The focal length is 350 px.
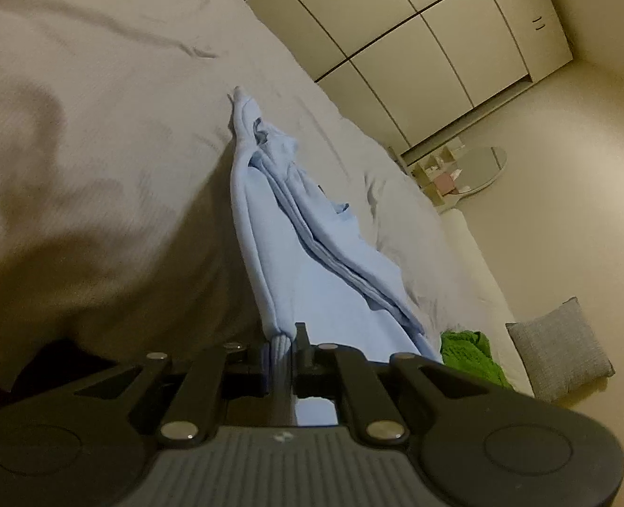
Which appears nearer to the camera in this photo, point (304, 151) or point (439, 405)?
point (439, 405)

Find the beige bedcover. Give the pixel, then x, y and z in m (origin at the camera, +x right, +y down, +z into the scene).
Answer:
(78, 157), at (-0.143, -0.059, 0.177)

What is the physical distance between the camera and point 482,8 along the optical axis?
182.3 centimetres

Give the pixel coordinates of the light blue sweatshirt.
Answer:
[290,246]

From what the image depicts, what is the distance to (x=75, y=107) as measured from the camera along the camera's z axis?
189 millimetres

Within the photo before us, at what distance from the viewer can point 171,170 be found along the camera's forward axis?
0.843 ft

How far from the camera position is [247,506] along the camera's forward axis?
0.141 feet

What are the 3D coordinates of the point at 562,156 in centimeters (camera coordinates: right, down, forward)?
(160.6, -60.0, 177.7)

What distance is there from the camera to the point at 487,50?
6.674 feet

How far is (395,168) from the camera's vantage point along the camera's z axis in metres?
1.494

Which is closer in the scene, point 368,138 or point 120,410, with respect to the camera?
point 120,410

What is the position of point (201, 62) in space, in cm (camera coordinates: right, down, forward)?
(-16.7, -29.7, 47.2)

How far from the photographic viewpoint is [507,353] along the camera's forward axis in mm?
1212

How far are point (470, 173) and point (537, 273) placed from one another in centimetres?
90.9

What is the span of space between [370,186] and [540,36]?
2.328 m

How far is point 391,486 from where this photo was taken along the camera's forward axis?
0.048m

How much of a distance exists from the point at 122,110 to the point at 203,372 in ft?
0.799

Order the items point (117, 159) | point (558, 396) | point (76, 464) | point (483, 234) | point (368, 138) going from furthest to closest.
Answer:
point (483, 234) → point (368, 138) → point (558, 396) → point (117, 159) → point (76, 464)

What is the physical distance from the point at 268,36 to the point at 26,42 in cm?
112.8
